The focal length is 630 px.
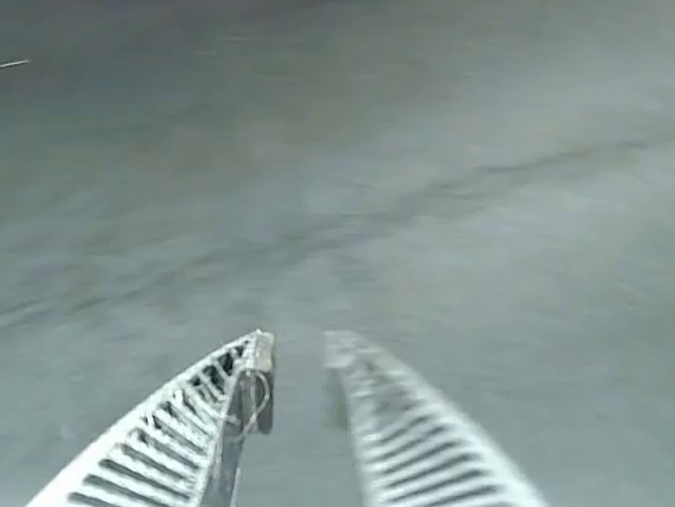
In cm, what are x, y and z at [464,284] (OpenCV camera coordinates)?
(4.5, 1.1, 22.7)

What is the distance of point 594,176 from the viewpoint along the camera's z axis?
10.14 inches

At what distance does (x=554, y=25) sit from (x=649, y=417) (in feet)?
0.64

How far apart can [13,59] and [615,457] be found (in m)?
0.30

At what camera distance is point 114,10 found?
0.31 meters

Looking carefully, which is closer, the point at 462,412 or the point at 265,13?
the point at 462,412

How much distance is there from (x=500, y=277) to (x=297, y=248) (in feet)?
0.24

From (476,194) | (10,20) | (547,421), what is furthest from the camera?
(10,20)

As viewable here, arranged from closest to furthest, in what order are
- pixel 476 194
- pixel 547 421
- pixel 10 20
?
pixel 547 421
pixel 476 194
pixel 10 20

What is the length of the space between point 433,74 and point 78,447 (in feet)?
0.69

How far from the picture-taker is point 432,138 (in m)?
0.27

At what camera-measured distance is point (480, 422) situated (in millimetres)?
199

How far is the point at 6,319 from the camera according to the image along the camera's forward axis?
21.5 cm

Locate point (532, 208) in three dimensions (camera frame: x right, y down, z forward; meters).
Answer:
(0.074, -0.017, 0.247)

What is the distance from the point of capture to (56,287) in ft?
0.73

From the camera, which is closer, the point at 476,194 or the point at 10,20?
the point at 476,194

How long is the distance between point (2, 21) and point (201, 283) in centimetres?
19.2

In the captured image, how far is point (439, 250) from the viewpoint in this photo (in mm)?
236

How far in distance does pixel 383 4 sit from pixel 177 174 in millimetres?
144

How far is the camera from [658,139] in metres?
0.27

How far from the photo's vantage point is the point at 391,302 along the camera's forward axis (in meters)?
0.22

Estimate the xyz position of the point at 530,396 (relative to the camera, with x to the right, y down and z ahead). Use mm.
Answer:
(61, 45, 204)

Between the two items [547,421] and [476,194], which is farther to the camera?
[476,194]
